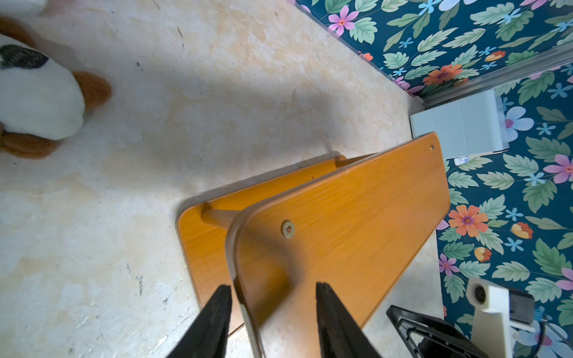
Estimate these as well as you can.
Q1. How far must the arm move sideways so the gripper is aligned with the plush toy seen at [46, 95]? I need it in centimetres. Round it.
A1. left: 16

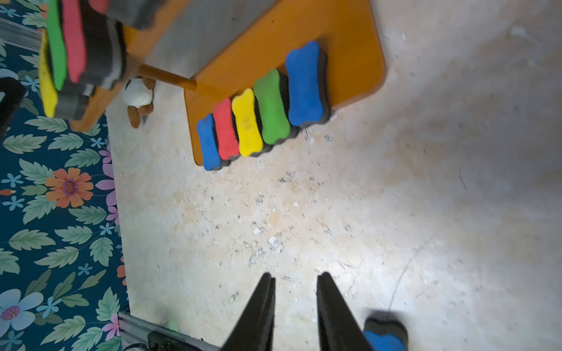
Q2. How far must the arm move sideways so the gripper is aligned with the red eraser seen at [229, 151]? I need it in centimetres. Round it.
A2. left: 8

